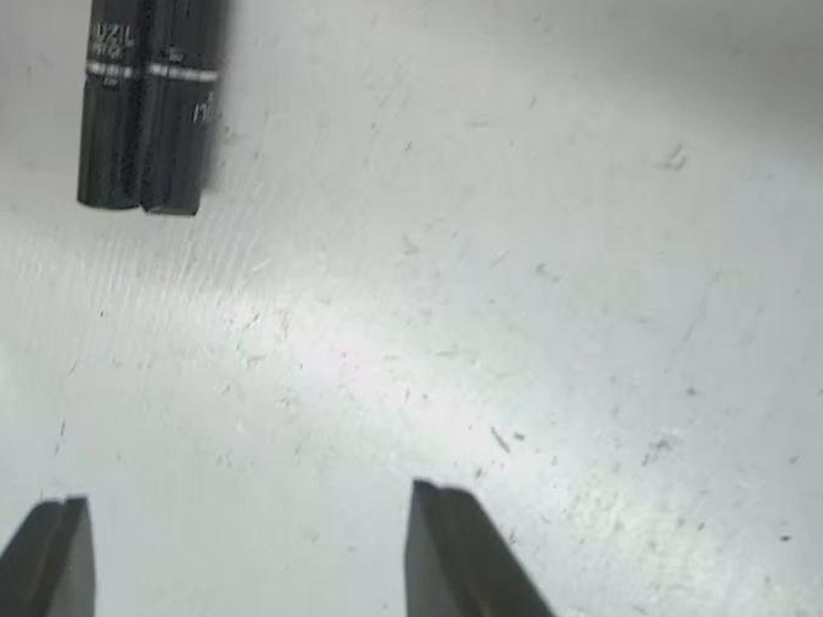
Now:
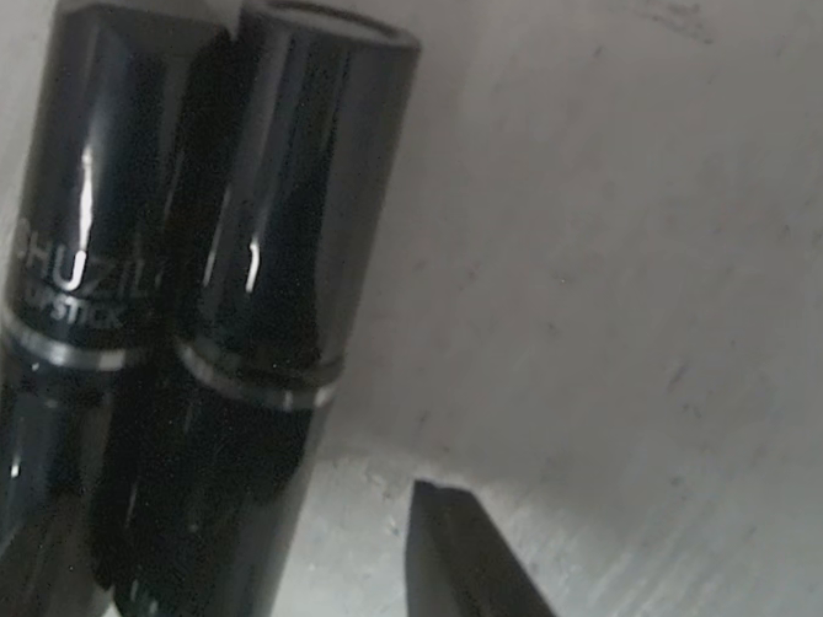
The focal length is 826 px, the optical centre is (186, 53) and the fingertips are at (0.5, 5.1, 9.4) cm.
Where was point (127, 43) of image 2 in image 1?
out of view
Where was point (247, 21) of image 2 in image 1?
out of view
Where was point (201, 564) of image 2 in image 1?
[169, 153]
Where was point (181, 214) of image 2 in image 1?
[144, 9]
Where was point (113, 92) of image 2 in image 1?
out of view
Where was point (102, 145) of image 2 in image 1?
out of view
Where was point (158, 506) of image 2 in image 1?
[147, 135]
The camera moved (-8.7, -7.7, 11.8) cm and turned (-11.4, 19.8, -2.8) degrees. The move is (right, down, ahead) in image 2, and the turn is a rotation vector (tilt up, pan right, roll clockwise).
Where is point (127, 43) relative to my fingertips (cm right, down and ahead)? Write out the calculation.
Same point in image 1: out of view, so can't triangulate
Estimated depth ≈ 8.8 cm
Right of the camera = (x - centre x) · depth / focal length = (127 - 186) · 8.8 / 826 = -0.6 cm
Down from the camera = (y - centre y) · depth / focal length = (43 - 53) · 8.8 / 826 = -0.1 cm
From the fingertips = (right, down, depth) - fingertips = (-0.6, -0.1, 8.8) - (0.5, 5.1, 9.4) = (-1.1, -5.2, -0.6) cm
Between the fingers? no
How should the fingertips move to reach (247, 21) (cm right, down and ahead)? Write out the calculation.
Same point in image 1: out of view, so can't triangulate
Estimated depth ≈ 9.0 cm
Right of the camera = (x - centre x) · depth / focal length = (247 - 186) · 9.0 / 826 = 0.7 cm
Down from the camera = (y - centre y) · depth / focal length = (21 - 53) · 9.0 / 826 = -0.3 cm
From the fingertips = (right, down, depth) - fingertips = (0.7, -0.3, 9.0) - (0.5, 5.1, 9.4) = (0.2, -5.4, -0.4) cm
Between the fingers? no
